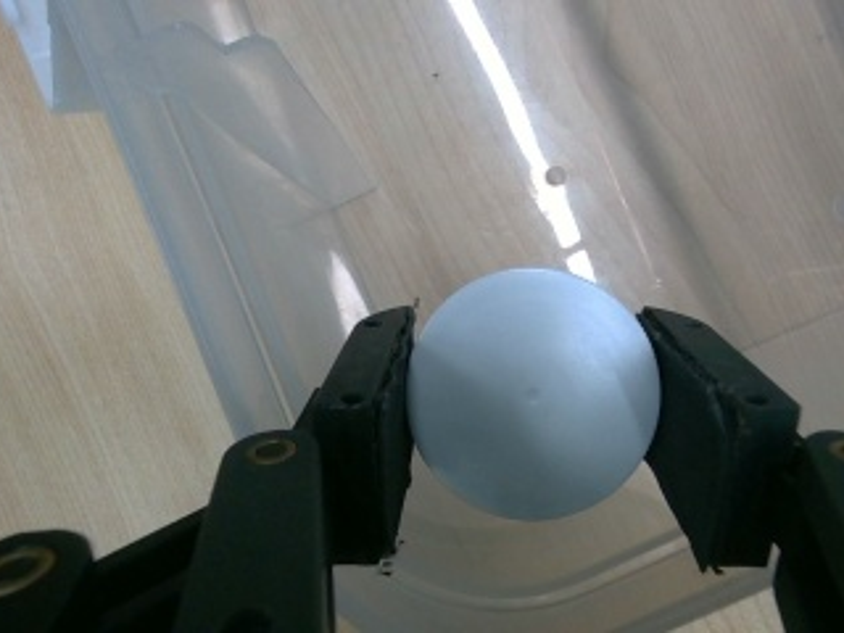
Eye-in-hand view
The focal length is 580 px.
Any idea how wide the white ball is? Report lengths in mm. 38 millimeters
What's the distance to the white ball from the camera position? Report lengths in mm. 85 millimeters
